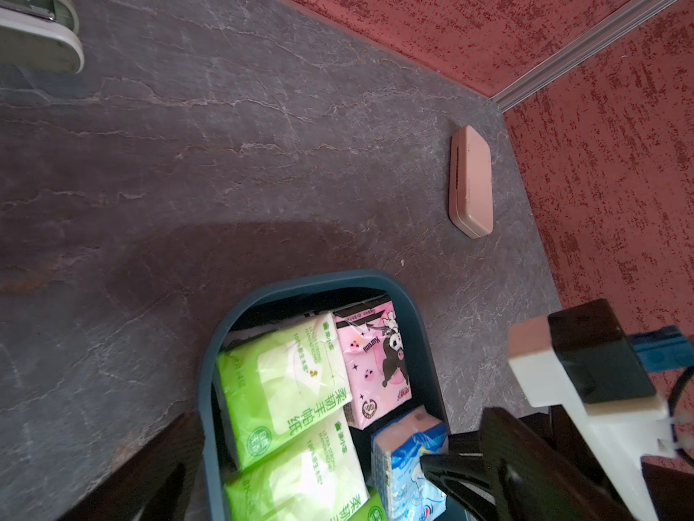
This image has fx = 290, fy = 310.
Depth-wise, of point (x=420, y=70) and point (x=543, y=499), the nearer is point (x=543, y=499).
Of point (x=185, y=318) and point (x=489, y=446), the one in front from the camera's view is point (x=489, y=446).
Point (x=420, y=70) and point (x=489, y=446) sit about 50.9 cm from each other.
